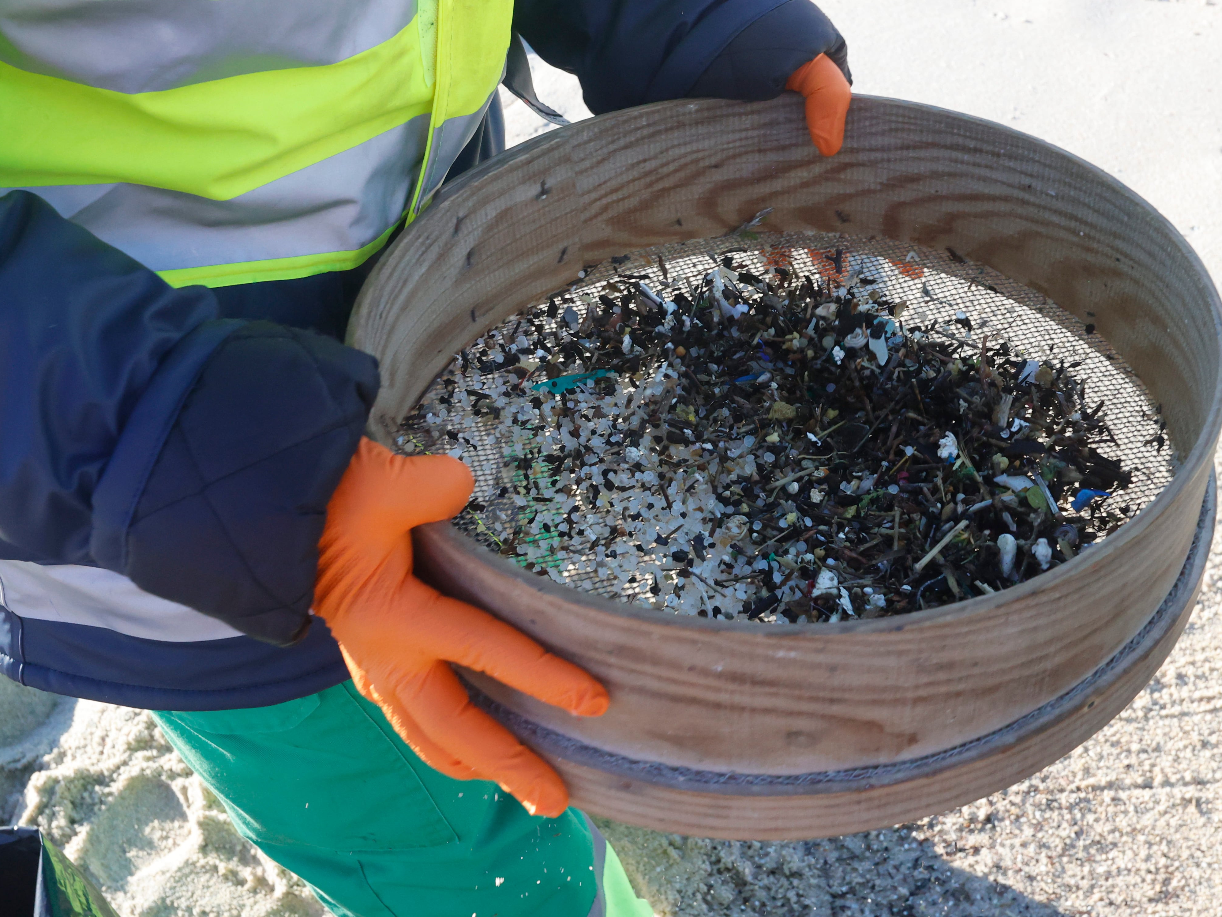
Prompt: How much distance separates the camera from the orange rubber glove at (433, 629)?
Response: about 24.3 inches

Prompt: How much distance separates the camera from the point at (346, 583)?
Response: about 24.3 inches

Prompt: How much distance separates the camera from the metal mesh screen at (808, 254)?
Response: about 36.1 inches

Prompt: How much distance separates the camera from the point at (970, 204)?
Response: about 33.1 inches

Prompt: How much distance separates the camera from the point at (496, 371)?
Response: about 33.7 inches

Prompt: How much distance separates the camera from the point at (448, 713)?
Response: about 25.3 inches

